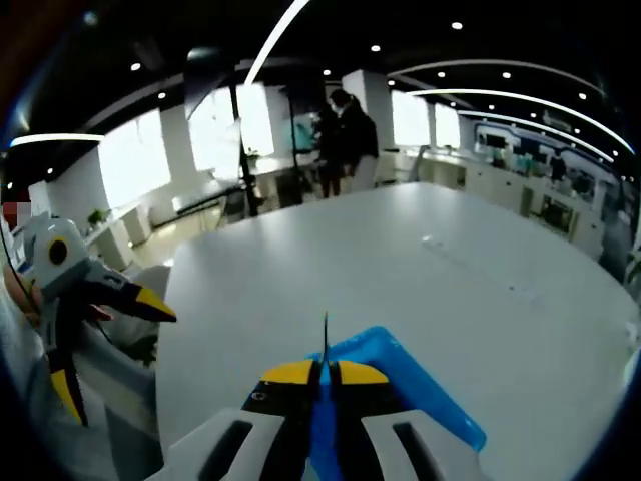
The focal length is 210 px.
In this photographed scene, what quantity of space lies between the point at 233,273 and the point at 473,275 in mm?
490

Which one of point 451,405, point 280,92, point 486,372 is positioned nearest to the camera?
point 451,405

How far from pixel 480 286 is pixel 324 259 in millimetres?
320

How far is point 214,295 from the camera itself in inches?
14.21

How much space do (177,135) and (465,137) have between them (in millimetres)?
6694

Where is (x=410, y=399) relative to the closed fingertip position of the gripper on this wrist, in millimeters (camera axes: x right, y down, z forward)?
(88, 89, 47)

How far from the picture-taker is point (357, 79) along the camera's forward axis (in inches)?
107.94

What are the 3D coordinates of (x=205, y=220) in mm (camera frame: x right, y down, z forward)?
(-1855, -555, 2967)

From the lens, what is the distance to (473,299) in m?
0.290

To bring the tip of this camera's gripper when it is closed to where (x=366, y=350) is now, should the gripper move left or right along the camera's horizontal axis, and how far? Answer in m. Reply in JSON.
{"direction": "right", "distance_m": 0.043}

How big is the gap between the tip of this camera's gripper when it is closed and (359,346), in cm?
9.6

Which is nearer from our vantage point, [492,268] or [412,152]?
[492,268]

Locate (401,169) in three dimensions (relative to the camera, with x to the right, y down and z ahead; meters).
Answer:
(1.228, -1.357, 2.989)

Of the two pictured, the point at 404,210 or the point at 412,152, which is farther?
the point at 412,152

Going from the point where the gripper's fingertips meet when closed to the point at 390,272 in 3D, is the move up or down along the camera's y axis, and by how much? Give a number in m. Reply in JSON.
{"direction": "up", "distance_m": 0.032}

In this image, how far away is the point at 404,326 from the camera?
10.67 inches

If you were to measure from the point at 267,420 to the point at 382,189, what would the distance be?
0.939m

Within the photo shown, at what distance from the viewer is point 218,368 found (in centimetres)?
22.9

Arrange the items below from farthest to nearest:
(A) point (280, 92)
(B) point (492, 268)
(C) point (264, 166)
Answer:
(C) point (264, 166), (A) point (280, 92), (B) point (492, 268)

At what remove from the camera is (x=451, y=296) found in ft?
1.004

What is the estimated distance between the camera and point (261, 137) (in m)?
3.342

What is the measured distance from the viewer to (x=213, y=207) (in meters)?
3.546

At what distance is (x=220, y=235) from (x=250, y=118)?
3607mm

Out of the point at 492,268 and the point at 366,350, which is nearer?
the point at 366,350

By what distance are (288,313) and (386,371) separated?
6.62 inches

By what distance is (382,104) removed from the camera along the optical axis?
3016mm

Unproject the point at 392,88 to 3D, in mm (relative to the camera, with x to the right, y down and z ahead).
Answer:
(1454, -3527, 3266)
